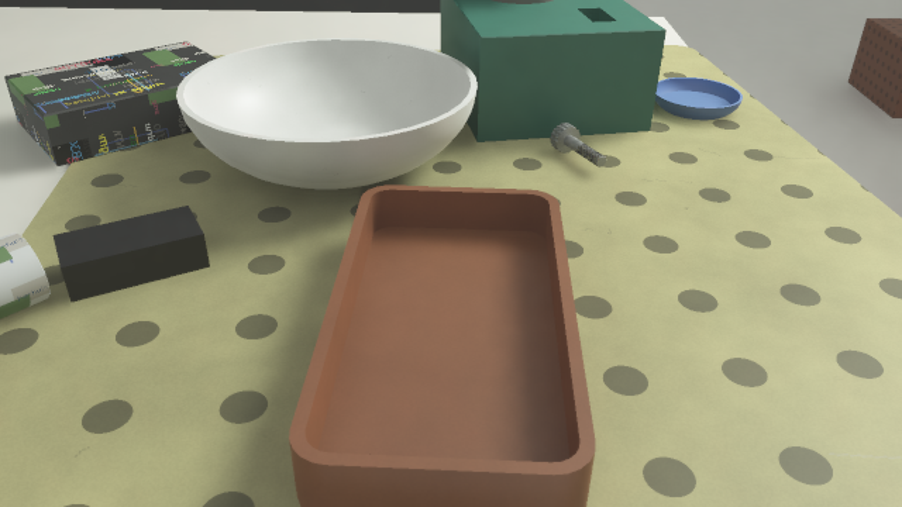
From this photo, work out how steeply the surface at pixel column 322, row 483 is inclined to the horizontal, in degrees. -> 90
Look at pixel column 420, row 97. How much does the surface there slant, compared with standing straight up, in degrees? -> 41
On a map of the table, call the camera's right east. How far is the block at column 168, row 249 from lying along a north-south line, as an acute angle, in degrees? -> 61
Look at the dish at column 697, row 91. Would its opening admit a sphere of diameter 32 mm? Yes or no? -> Yes
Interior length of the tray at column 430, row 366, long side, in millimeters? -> 142
